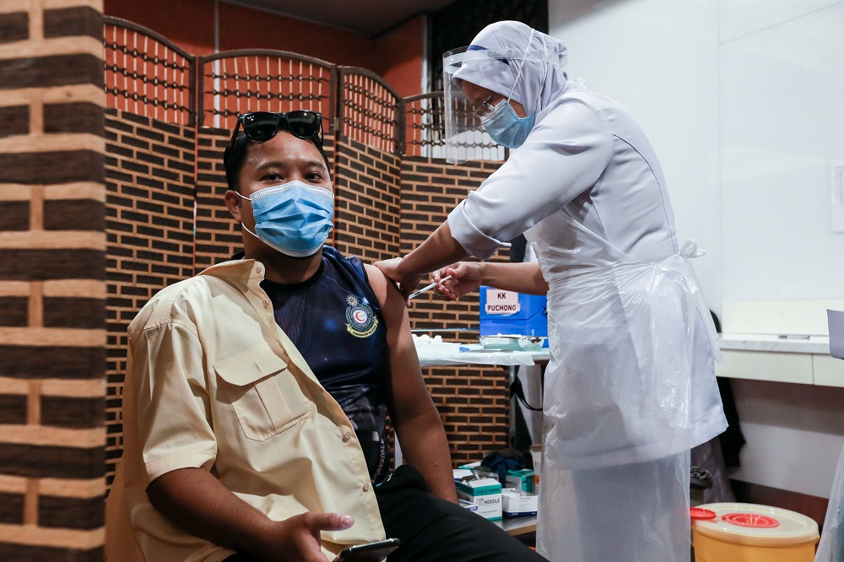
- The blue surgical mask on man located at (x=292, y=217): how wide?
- 0.14 metres.
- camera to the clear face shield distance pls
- 1.79 metres.
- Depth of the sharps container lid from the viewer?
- 1.88 metres.
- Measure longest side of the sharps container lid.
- 0.24 metres.
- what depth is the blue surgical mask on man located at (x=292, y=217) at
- 1.51 metres.
